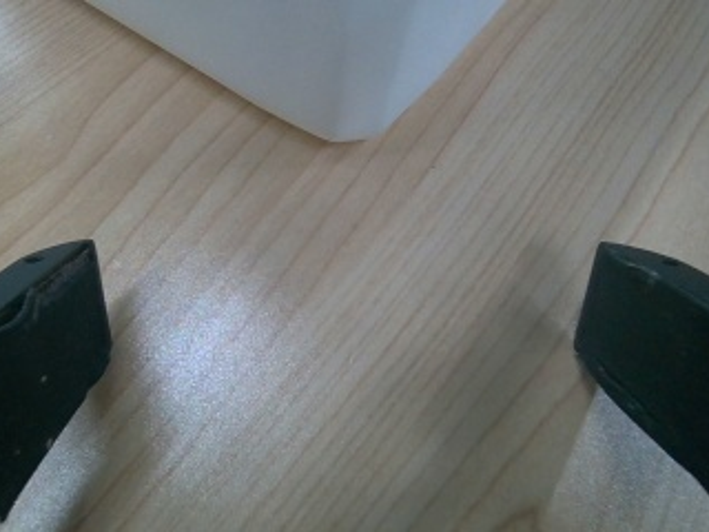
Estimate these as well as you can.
The distance of the bare wooden desk located at (375,289) from the point at (563,289) is about 4.2 centimeters.
The distance of the point at (360,131) from the point at (701,247) is about 8.4 centimeters.
The distance of the point at (479,34) from the point at (603,382) is about 9.7 centimeters.
The distance of the point at (530,91) from the point at (311,167) is about 6.3 centimeters.
Of the point at (479,34) and the point at (360,131), the camera is closer to the point at (360,131).
Seen from the camera, of the point at (530,91) and the bare wooden desk located at (375,289) the further one is the point at (530,91).
